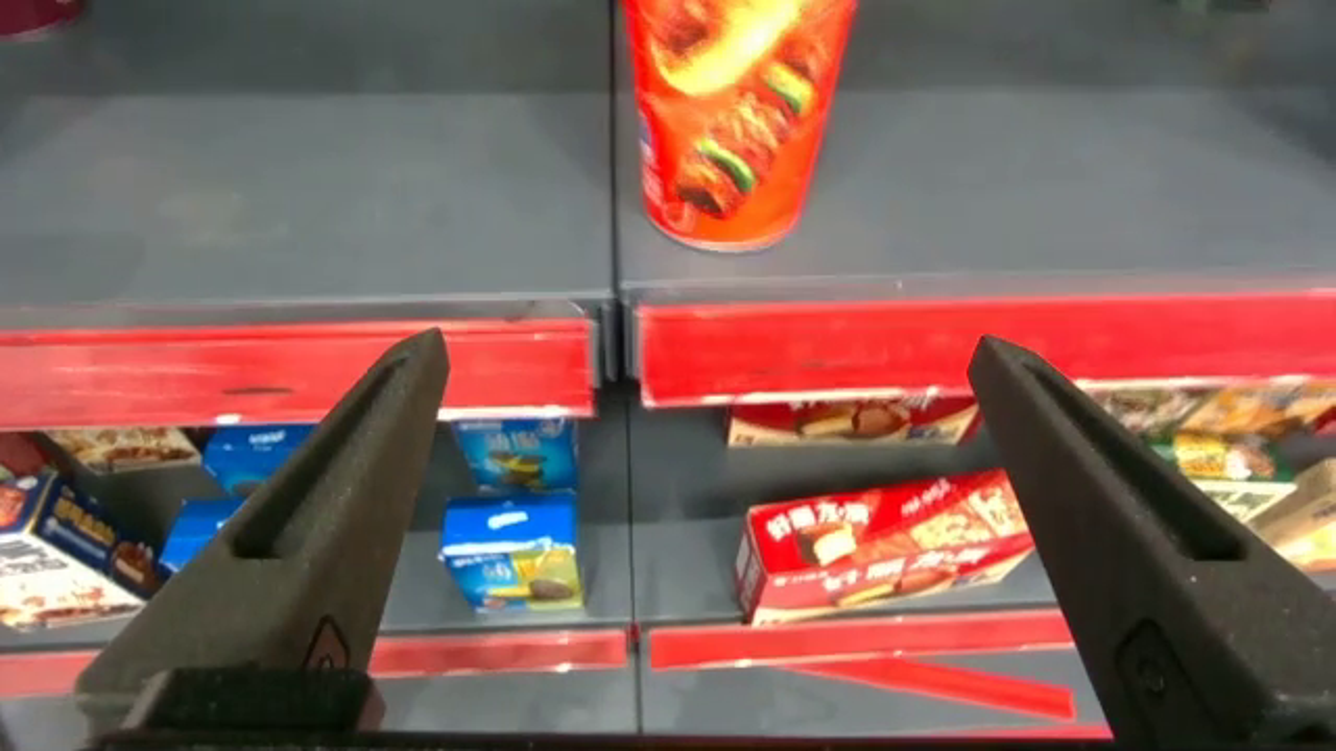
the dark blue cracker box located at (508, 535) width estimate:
96 mm
